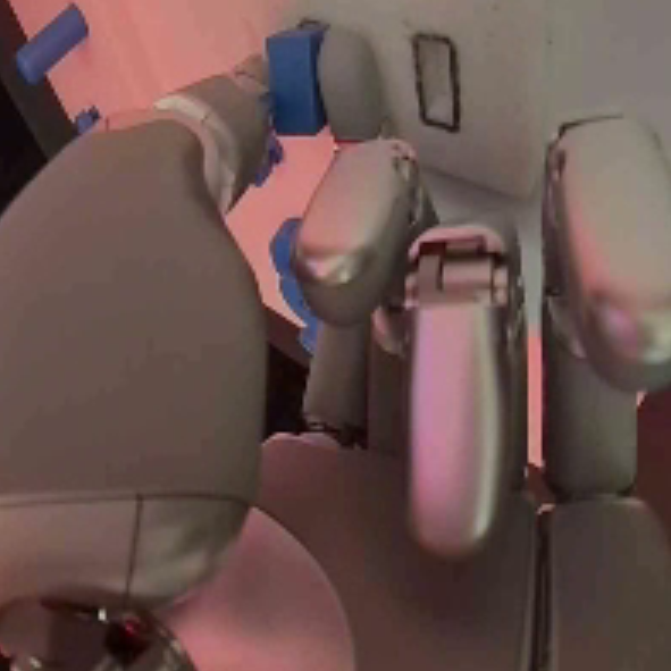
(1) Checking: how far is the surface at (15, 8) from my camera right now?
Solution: In camera coordinates, the surface at (15, 8) has a depth of 22.8 centimeters.
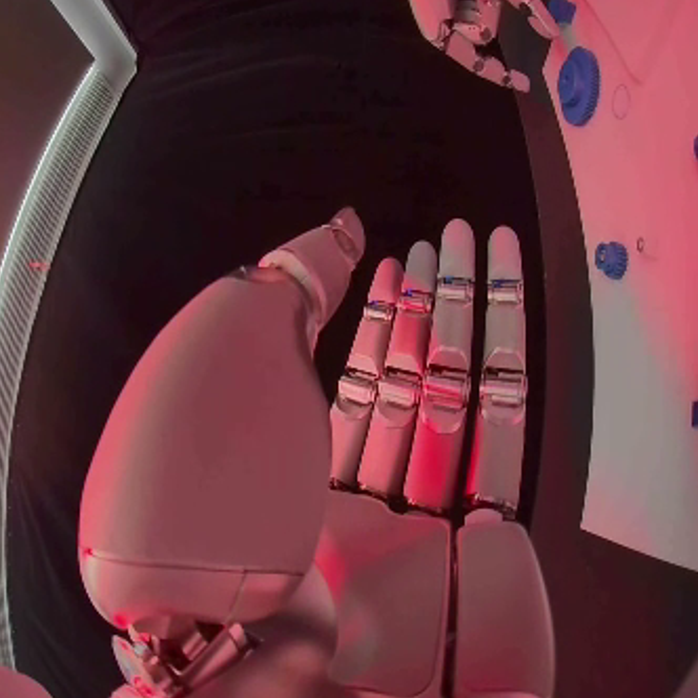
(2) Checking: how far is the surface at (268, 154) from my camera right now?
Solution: In camera coordinates, the surface at (268, 154) has a depth of 69.9 centimeters.
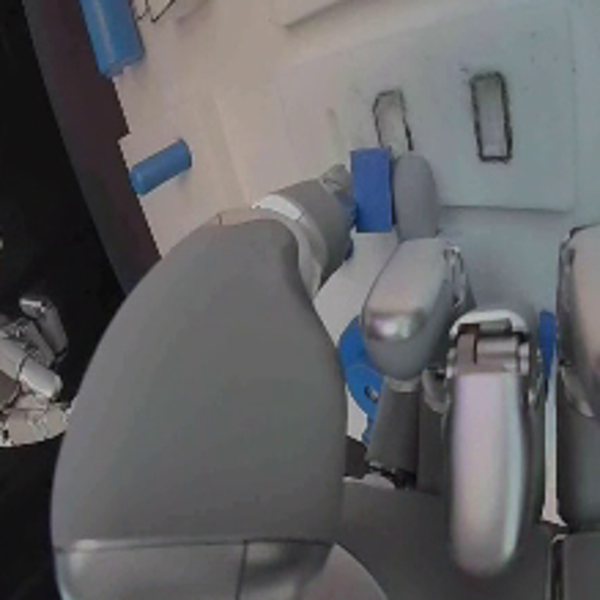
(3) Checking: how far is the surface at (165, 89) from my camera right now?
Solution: In camera coordinates, the surface at (165, 89) has a depth of 23.3 centimeters.
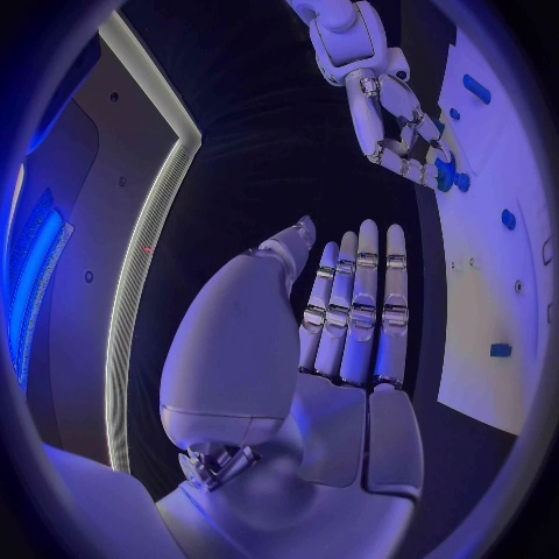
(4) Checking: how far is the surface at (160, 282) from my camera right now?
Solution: In camera coordinates, the surface at (160, 282) has a depth of 95.8 centimeters.
